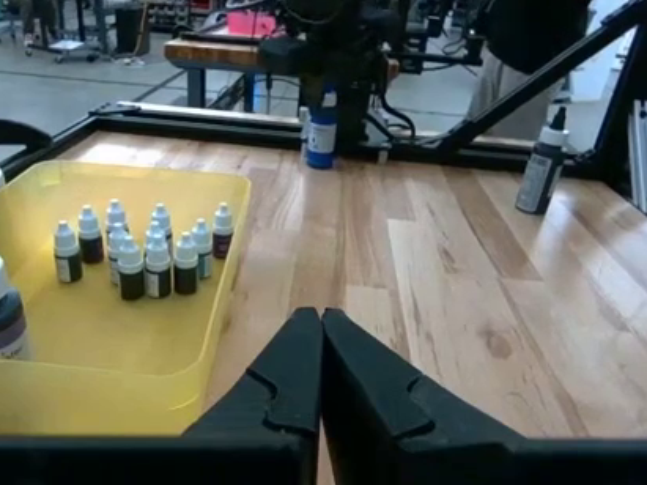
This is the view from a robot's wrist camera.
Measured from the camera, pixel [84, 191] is 437 mm away.
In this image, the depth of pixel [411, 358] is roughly 348 mm.
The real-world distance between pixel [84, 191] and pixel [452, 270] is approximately 335 mm.
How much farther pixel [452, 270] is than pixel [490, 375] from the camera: 123 mm.
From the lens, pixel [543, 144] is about 579 mm away.
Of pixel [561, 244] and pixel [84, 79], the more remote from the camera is pixel [84, 79].
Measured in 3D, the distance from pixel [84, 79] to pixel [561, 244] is 3834 mm.
